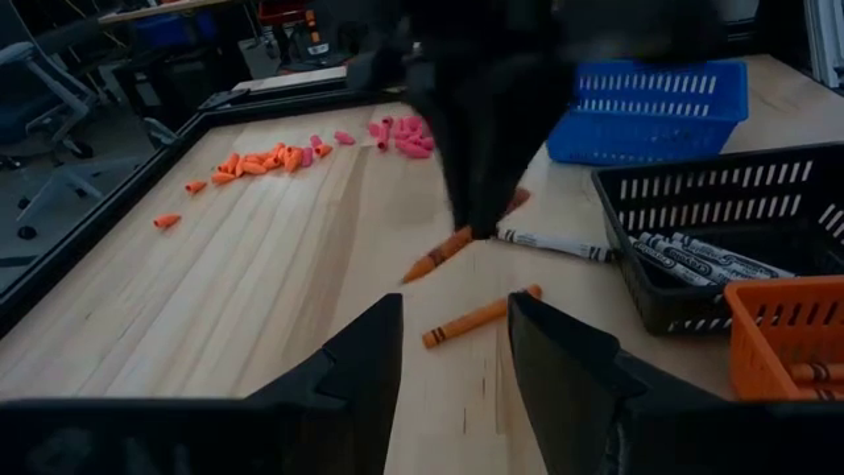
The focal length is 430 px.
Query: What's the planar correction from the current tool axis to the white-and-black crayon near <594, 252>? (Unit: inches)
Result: Right 4.2 inches, down 2.1 inches
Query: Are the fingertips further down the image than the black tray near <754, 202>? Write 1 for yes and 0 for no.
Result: 1
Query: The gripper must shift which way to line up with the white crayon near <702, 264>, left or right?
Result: Right
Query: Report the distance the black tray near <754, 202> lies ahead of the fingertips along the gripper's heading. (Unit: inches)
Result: Approx. 6.9 inches
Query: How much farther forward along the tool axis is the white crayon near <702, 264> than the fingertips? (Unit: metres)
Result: Approx. 0.144 metres
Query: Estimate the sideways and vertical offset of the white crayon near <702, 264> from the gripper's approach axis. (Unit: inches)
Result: Right 6.3 inches, down 1.8 inches
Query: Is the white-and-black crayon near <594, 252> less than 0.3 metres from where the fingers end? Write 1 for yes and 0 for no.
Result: 1
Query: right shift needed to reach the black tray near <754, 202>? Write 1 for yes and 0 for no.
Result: 1
